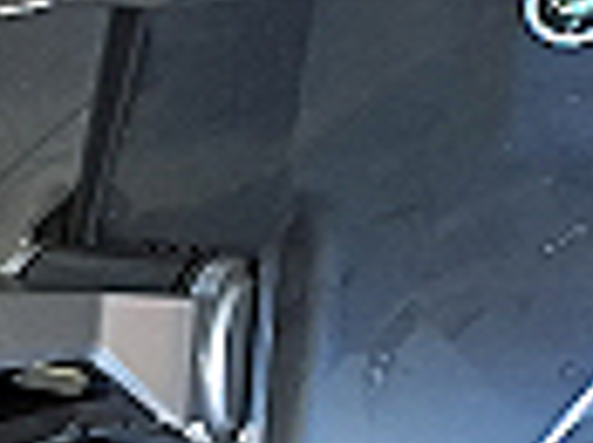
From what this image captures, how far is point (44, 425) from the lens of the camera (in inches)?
9.96

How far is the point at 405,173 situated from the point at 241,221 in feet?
0.437

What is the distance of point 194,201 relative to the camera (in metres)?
0.500

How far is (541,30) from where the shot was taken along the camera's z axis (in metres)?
0.427

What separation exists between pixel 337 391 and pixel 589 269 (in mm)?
170

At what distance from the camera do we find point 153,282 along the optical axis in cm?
36.4

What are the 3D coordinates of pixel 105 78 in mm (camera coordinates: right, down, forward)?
(-175, -132, 531)

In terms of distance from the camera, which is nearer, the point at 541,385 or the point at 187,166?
the point at 541,385

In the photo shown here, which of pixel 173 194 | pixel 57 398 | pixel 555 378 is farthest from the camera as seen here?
pixel 173 194

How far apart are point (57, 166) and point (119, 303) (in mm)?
277

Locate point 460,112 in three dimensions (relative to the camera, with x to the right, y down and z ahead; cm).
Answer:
(10.8, -7.4, 43.4)

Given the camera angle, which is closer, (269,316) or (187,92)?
(269,316)

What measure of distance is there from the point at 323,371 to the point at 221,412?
85 millimetres

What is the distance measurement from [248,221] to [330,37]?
15.5cm

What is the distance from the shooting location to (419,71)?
44.8 centimetres

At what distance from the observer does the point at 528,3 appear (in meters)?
0.434

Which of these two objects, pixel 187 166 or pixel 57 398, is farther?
pixel 187 166

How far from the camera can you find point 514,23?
1.439ft

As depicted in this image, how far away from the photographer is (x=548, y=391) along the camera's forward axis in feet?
1.245

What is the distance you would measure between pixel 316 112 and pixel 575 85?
16.7 cm

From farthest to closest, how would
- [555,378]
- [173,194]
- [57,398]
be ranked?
[173,194] > [555,378] > [57,398]

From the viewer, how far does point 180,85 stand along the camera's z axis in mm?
540

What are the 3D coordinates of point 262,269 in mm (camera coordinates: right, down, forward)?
(-25, 33, 415)
